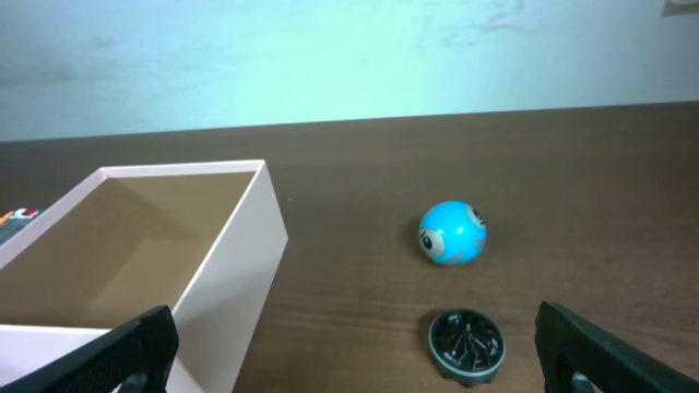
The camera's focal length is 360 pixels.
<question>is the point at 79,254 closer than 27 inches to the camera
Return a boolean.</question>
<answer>True</answer>
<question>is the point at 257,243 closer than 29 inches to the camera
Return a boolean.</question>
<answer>True</answer>
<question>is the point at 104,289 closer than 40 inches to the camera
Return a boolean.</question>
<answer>True</answer>
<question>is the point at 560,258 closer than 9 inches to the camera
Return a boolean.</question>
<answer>False</answer>
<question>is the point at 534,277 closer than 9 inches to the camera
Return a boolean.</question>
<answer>False</answer>
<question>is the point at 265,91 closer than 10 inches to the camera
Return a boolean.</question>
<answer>False</answer>
